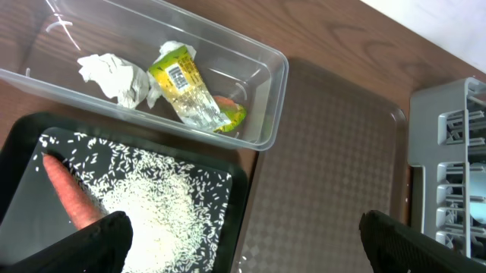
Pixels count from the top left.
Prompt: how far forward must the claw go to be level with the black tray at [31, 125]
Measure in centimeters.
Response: About 19.6 centimeters along the axis.

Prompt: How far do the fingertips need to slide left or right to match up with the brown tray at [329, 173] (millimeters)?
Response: I'd say 148 millimeters right.

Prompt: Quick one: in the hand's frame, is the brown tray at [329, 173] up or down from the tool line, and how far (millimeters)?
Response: It's 175 millimeters down.

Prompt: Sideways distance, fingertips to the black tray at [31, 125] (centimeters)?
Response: Should be 25.5 centimeters left.

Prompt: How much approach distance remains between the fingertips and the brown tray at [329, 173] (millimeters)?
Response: It's 289 millimeters.

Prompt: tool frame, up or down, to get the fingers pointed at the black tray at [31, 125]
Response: You'd move down.

